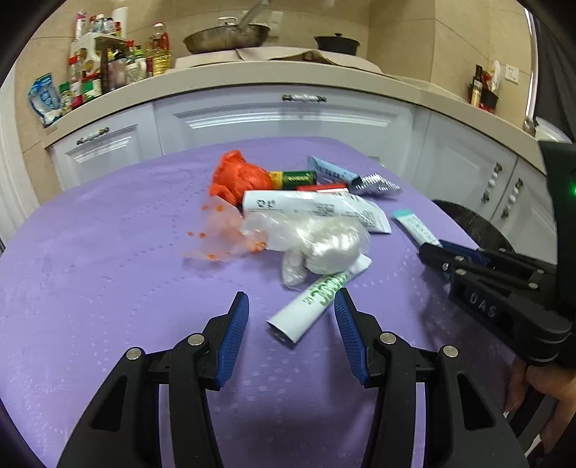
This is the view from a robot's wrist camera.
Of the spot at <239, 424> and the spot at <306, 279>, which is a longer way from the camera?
spot at <306, 279>
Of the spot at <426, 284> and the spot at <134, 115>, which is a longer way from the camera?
spot at <134, 115>
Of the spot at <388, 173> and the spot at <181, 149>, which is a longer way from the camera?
spot at <181, 149>
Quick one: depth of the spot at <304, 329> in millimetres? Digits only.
116
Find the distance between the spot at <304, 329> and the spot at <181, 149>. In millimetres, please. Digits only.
573
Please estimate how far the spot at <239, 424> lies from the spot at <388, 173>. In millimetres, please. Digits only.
348
